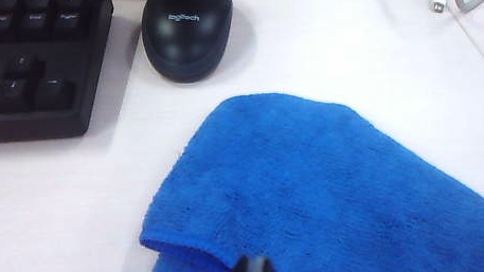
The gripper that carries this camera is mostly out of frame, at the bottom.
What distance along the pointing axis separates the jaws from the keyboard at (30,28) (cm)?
Roughly 20.6 cm.
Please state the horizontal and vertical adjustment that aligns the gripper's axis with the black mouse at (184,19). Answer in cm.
You'd move 7.2 cm left and 4.7 cm down.
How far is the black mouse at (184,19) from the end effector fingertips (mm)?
Close to 250 mm.
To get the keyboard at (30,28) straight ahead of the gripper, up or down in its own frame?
Move the gripper down.
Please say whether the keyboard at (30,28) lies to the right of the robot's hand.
No.
